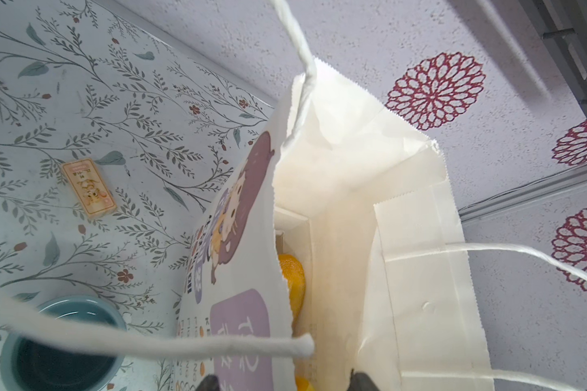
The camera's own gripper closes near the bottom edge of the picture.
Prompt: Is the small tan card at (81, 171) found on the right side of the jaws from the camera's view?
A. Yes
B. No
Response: B

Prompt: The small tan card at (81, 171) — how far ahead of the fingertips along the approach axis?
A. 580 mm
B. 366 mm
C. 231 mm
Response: C

